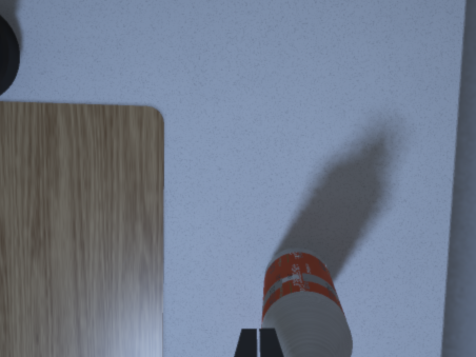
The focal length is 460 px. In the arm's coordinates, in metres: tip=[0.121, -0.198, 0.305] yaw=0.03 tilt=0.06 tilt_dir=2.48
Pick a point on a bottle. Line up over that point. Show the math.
Bottle: pixel (308, 326)
Where the gripper would land: (268, 191)
Error right in the picture ~ 0.026 m
Error up in the picture ~ -0.065 m
Picture right, in the arm's axes = (cos(yaw), sin(yaw)) = (cos(0.03), sin(0.03)) = (1.000, 0.030)
Picture up, in the arm's axes = (-sin(yaw), cos(yaw)) = (-0.030, 1.000)
Move = error right * picture right + error up * picture up = 0.026 * (1.000, 0.030) + (-0.065) * (-0.030, 1.000) = (0.028, -0.064) m
New position = tip + move = (0.121, -0.198) + (0.028, -0.064) = (0.149, -0.262) m
Distance to move = sqrt(0.028**2 + (-0.064)**2) = 0.070 m
Already lined up (within 0.02 m)? 0.070 >= 0.02, so no
